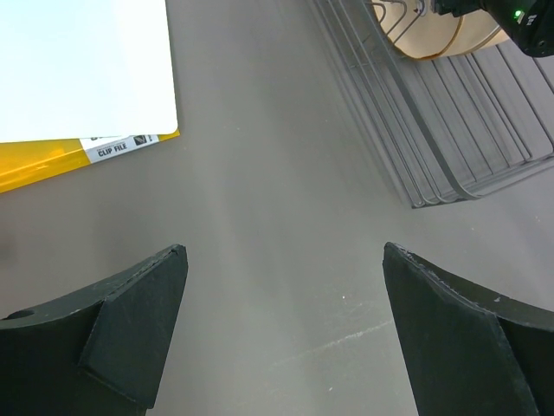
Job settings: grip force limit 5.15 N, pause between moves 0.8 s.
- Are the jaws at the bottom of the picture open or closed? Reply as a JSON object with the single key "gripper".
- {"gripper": "open"}
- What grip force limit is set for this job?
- 5.15 N
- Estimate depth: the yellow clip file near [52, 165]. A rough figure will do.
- 32 centimeters.
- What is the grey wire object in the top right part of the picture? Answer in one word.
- Rack
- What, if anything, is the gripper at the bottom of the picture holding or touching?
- The gripper isn't holding or touching anything.
